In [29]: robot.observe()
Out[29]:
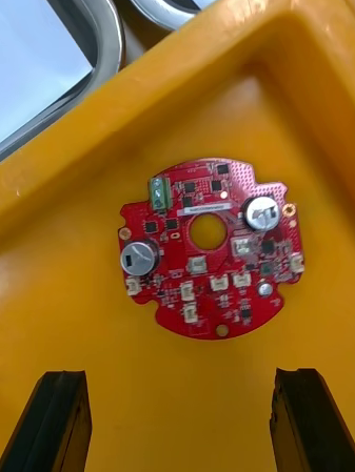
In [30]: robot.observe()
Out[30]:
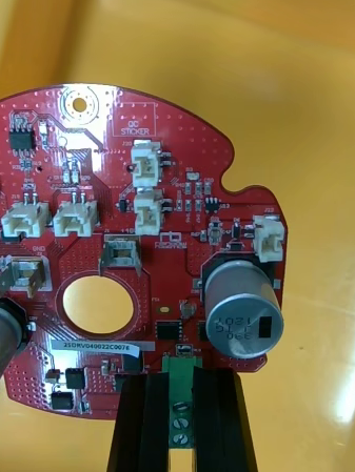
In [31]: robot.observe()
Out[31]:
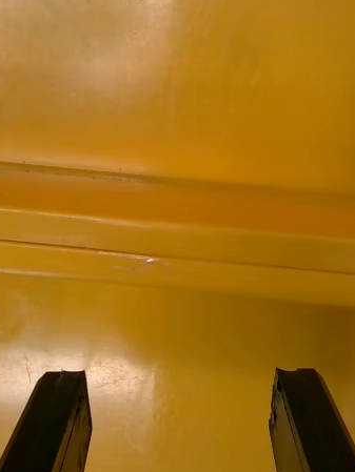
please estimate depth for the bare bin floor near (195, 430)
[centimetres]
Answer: ~28.6 centimeters
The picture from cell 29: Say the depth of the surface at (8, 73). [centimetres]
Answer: ~20.4 centimeters
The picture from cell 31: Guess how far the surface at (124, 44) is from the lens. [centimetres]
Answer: ~20.7 centimeters
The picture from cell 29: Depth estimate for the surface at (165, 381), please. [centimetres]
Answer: ~24.1 centimeters
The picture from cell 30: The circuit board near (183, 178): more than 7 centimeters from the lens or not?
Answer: Yes
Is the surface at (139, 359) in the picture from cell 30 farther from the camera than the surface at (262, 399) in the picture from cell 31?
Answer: No
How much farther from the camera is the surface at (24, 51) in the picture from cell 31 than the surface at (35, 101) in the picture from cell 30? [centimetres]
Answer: 12.1 centimeters
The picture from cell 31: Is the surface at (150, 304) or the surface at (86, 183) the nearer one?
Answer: The surface at (86, 183)
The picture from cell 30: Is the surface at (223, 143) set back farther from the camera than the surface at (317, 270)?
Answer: No
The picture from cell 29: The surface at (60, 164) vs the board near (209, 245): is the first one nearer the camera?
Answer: Yes
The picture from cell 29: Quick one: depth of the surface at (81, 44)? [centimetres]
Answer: ~19.7 centimeters
